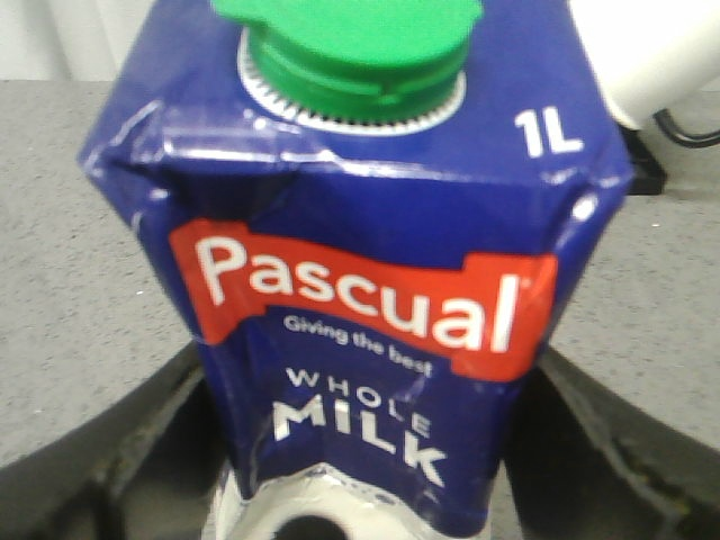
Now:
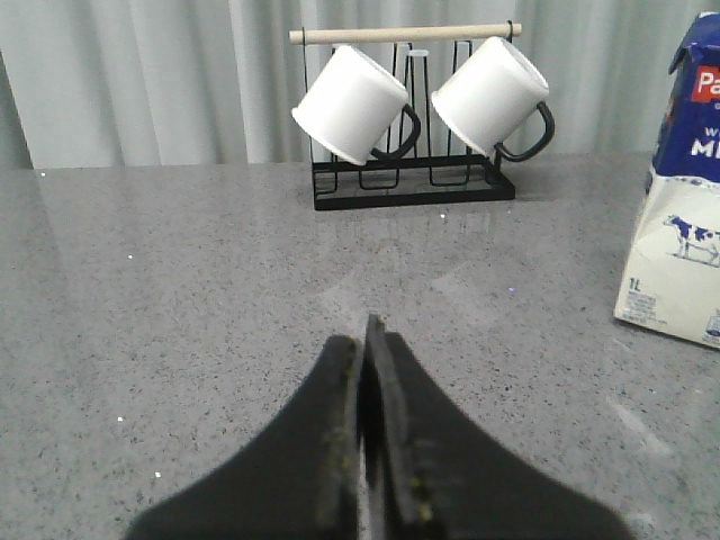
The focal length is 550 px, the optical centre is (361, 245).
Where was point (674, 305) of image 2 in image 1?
out of view
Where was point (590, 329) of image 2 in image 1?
out of view
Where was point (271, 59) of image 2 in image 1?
out of view
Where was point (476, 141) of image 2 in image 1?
[624, 111]
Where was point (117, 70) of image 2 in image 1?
out of view
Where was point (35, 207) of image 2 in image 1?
out of view
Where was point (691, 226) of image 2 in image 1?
out of view
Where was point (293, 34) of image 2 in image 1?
out of view
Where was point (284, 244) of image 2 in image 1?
hidden
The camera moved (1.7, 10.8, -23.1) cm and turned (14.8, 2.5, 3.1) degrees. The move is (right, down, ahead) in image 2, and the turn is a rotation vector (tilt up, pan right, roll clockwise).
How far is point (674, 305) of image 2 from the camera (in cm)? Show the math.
Match in image 1: out of view, so can't triangulate
Depth ≈ 37.1 cm
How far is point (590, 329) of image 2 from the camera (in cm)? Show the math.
Match in image 1: out of view, so can't triangulate
Depth ≈ 39.6 cm
